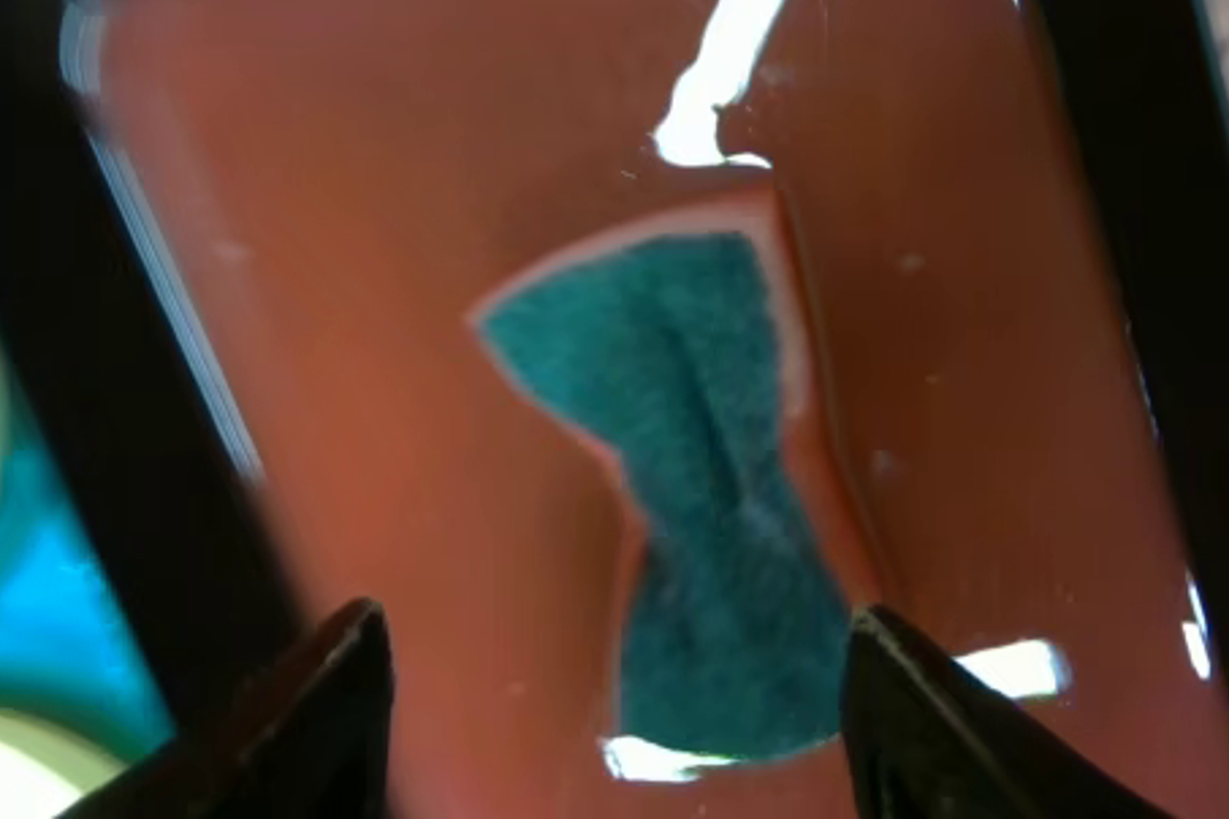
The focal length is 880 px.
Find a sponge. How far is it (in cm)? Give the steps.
Position in the image: (687, 494)
Opposite edges: (605, 256), (773, 758)
Span in the image = sqrt((773 - 605)^2 + (758 - 256)^2) = 529 px
Physical span: about 9.0 cm
Depth = focal length * physical span / span in the image = 880 * 9.0 / 529 = 15.0 cm
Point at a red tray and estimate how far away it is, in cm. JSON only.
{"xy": [432, 166], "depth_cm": 16.5}
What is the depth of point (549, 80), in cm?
15.7
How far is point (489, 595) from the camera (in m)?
0.181
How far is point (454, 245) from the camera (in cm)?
16.7
